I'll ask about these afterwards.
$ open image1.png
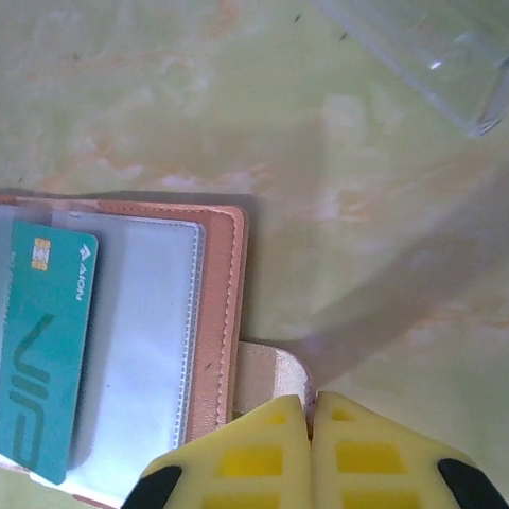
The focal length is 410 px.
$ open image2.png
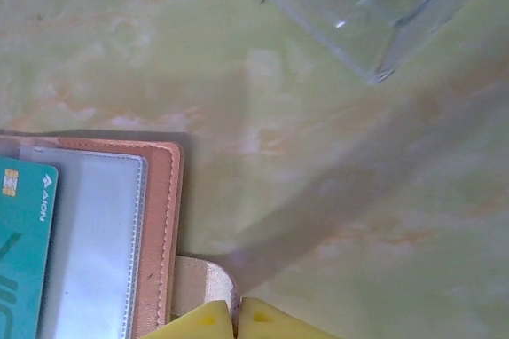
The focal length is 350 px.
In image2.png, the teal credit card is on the left.
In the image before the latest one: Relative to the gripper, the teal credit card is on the left.
